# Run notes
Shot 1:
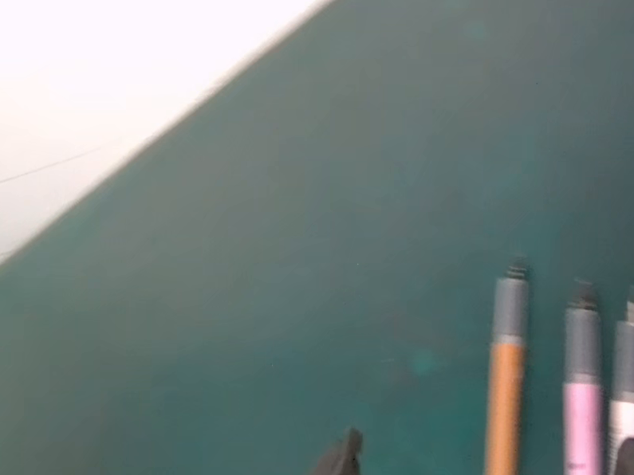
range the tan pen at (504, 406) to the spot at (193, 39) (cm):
49.6
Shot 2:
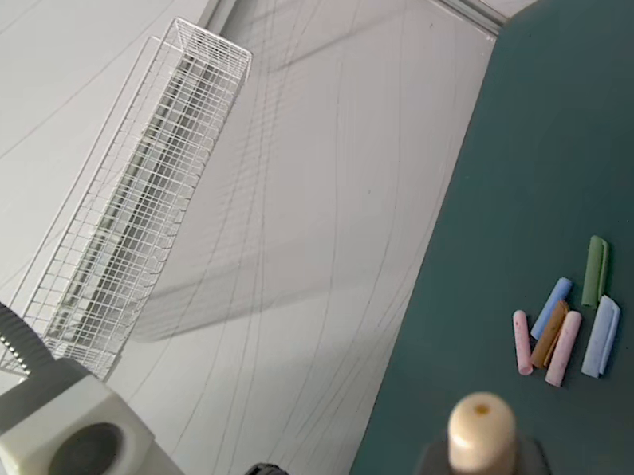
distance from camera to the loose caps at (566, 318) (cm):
42.4
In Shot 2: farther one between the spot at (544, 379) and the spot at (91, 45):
spot at (91, 45)
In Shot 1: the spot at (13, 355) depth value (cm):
73.7
